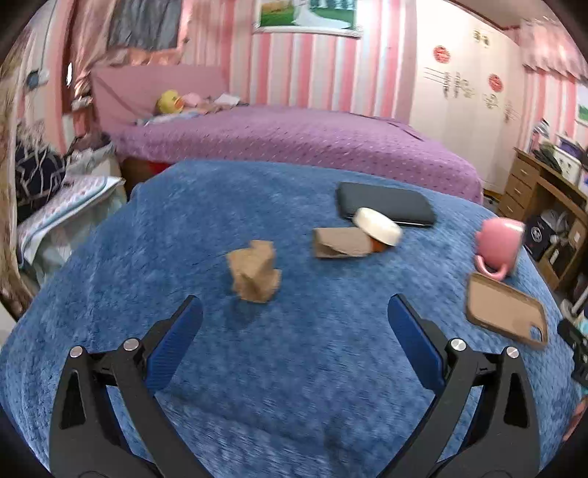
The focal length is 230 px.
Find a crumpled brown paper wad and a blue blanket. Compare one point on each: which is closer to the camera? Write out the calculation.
Crumpled brown paper wad: pixel (254, 270), depth ≈ 16.5 cm
Blue blanket: pixel (294, 385), depth ≈ 12.9 cm
Depths: 12.9 < 16.5
Closer to the camera: blue blanket
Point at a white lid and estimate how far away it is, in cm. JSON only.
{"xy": [377, 226], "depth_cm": 24.2}
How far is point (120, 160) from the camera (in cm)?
103.4
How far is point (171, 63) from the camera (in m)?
1.47
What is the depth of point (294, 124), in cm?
108.4
